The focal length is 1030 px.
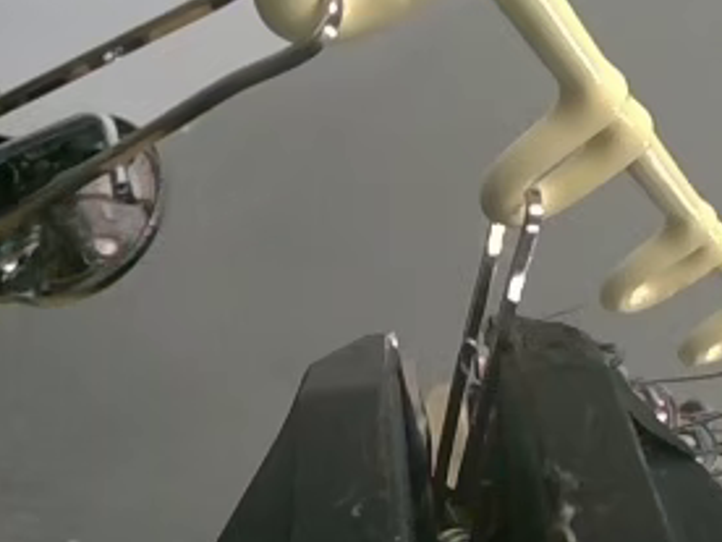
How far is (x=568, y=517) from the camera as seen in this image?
68mm

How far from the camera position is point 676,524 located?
0.070 metres

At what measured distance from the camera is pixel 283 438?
84 millimetres

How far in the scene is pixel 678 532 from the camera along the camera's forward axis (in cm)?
6.9

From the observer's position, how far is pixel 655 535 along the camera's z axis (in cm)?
6.6

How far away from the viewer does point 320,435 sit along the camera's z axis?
82mm

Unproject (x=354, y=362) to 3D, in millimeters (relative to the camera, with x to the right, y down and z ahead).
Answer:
(-1, 8, 95)

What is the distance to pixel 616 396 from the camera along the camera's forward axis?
0.265 feet

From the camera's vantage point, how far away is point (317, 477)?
76 millimetres

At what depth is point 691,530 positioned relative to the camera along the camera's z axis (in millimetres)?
70
